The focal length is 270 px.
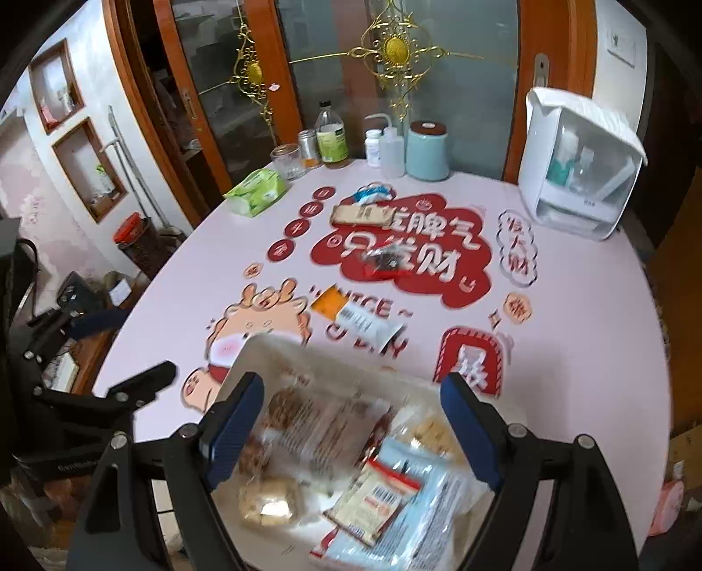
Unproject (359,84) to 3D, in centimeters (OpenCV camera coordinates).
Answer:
(1.8, -57.0, 53.0)

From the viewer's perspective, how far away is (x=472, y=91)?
447 millimetres

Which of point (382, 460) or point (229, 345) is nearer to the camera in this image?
point (382, 460)

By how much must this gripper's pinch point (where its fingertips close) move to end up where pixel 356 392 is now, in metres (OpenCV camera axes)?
(0.004, 0.072, 0.181)

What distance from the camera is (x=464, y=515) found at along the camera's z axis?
0.564 ft

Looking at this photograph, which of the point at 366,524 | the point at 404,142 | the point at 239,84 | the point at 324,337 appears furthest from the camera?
the point at 239,84

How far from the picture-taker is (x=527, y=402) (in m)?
0.284

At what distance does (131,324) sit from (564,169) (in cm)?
98.0

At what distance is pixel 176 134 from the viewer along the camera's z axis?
93.2cm

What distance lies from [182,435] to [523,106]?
753mm

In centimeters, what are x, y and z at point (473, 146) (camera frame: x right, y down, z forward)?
(32.2, -41.4, 57.1)

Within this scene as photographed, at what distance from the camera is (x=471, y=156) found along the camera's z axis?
59.7cm

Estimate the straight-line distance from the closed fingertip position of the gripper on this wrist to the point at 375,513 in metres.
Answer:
0.166

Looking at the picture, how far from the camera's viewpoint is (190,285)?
483mm

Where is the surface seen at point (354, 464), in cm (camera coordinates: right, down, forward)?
(0.2, 16.8, 24.2)

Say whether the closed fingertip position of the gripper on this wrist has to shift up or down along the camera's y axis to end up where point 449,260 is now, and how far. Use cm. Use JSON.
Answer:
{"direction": "up", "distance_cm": 10.9}

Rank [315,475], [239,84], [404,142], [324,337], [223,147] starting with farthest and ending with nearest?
1. [223,147]
2. [239,84]
3. [404,142]
4. [324,337]
5. [315,475]

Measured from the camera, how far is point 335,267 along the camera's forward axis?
1.496 feet

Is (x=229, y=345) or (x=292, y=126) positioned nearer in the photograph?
(x=229, y=345)

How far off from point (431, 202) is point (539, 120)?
1.017ft

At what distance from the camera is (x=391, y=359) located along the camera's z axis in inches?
13.75

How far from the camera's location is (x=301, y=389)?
30.6 cm

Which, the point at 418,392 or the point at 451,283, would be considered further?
the point at 451,283

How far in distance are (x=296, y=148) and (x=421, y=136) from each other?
1.095 feet

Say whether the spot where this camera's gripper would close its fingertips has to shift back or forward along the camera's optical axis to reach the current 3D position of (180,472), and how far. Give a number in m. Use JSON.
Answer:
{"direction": "back", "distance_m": 0.083}

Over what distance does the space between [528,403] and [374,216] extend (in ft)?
1.378

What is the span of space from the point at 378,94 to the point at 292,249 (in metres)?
0.478
